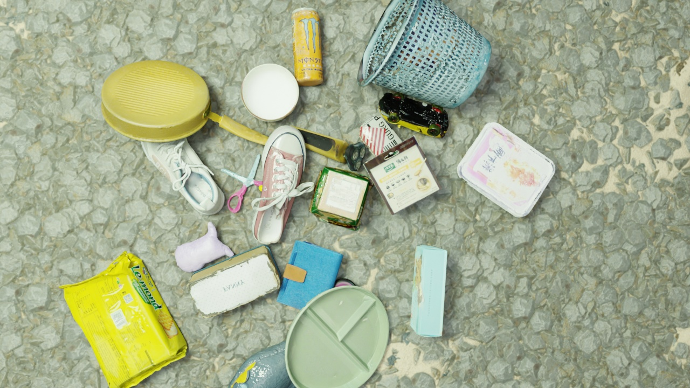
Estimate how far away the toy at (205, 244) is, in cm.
98.7
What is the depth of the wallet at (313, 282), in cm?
98.9
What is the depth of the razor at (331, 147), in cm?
100.1
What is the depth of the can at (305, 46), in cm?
100.3
